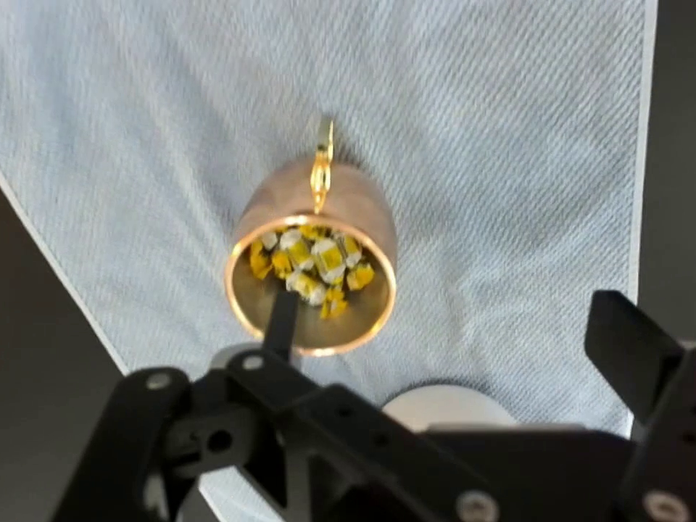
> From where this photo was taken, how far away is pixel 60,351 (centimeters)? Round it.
about 42 cm
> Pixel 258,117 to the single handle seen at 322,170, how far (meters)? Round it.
about 0.06 m
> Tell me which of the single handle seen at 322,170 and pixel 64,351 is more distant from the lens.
pixel 64,351
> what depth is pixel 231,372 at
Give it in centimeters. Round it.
about 11 cm
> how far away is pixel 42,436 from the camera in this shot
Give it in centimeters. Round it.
about 47 cm
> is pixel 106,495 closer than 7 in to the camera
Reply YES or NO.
YES
